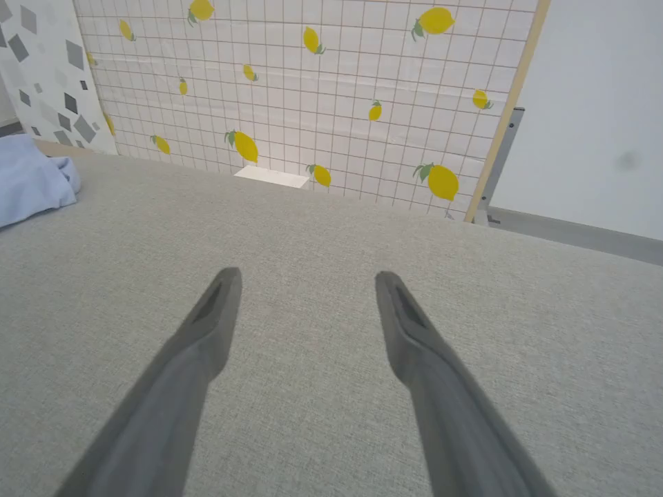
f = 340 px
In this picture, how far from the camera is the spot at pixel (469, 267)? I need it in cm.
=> 36.7 centimeters.
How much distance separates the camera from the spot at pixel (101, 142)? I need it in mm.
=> 1204 millimeters.
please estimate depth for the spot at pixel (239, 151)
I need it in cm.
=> 105.3 centimeters.
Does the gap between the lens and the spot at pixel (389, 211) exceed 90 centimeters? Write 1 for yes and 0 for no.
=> 0
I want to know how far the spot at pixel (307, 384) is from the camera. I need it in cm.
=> 24.1 centimeters.
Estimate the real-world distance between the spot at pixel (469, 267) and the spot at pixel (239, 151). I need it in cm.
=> 87.4 centimeters.
